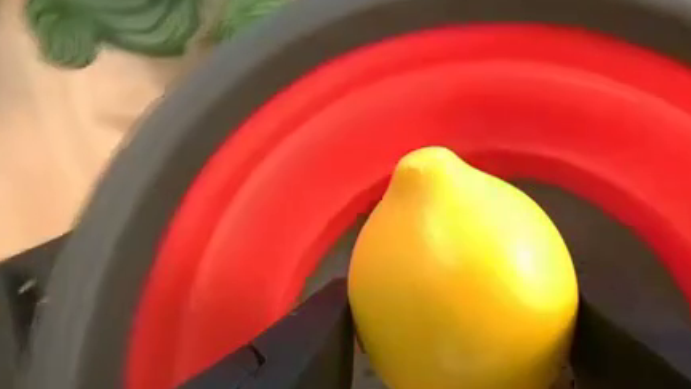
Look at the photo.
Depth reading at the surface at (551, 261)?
8.6 cm
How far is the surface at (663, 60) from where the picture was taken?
13.0 cm
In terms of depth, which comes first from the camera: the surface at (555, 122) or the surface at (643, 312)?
the surface at (643, 312)
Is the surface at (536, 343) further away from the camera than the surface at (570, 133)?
no
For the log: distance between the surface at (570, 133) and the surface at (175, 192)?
11.3 cm
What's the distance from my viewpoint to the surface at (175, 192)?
11.9 cm
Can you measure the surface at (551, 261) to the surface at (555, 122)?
8.1 cm
